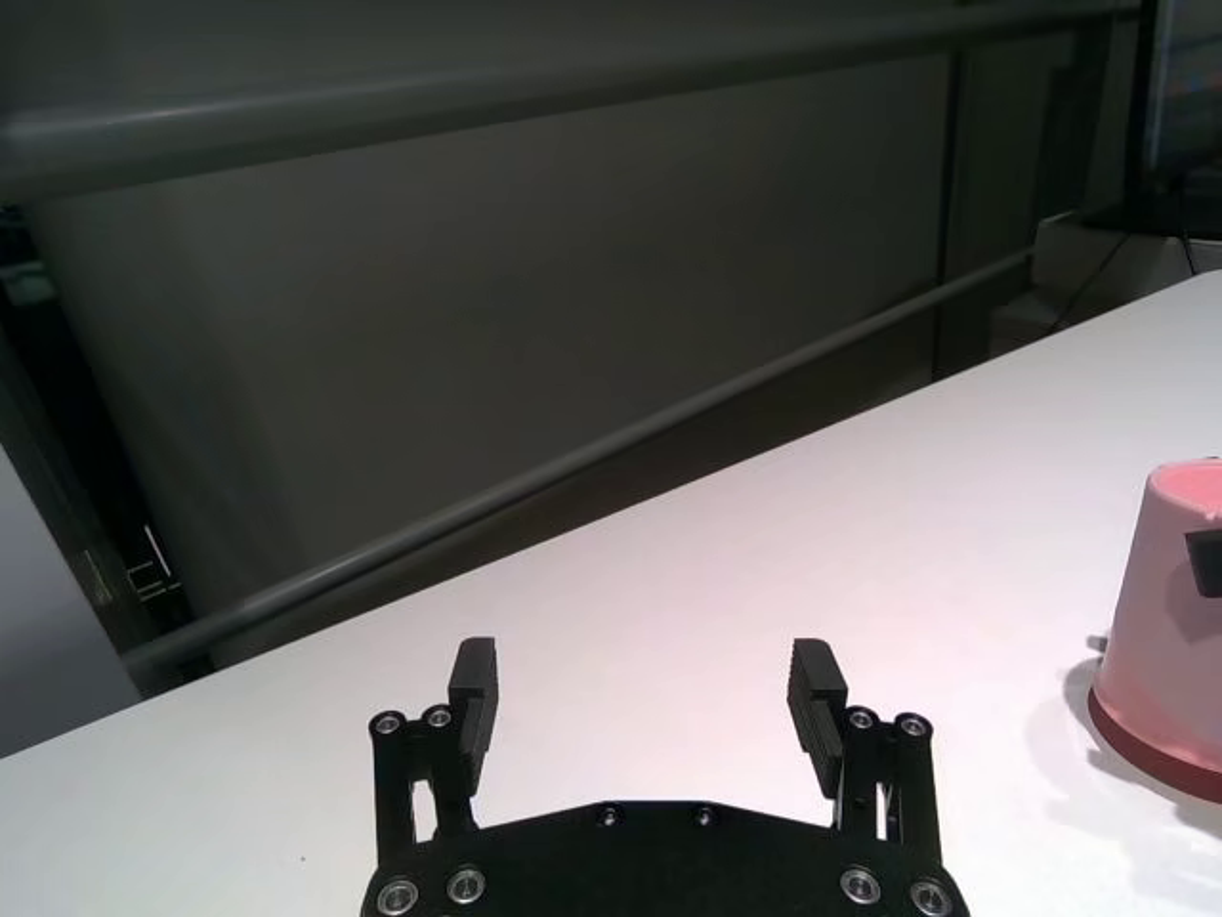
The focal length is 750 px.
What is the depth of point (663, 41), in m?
0.895
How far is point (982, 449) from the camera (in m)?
0.457
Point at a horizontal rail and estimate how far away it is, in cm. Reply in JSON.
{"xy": [631, 430], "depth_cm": 81.1}
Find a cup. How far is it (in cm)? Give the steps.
Position in the image: (1163, 612)
Opposite edges: (1155, 470), (1155, 776)
Apparent size = 776 - 470 = 306 px
Real size ≈ 10.3 cm
Depth = focal length · real size / apparent size = 750 · 10.3 / 306 = 25.2 cm
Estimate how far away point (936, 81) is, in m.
1.242
